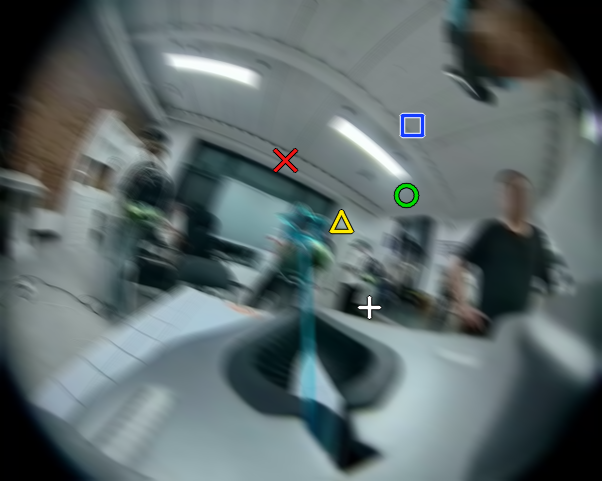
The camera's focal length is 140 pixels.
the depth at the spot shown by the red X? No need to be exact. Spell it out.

two hundred seventy-four centimetres

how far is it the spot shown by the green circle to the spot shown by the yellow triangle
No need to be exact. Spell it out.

one hundred sixty-two centimetres

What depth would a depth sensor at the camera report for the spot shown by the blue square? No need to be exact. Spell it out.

one hundred twenty-one centimetres

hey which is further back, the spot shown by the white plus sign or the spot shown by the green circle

the spot shown by the white plus sign

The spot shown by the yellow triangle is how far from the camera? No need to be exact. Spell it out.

three hundred thirty-seven centimetres

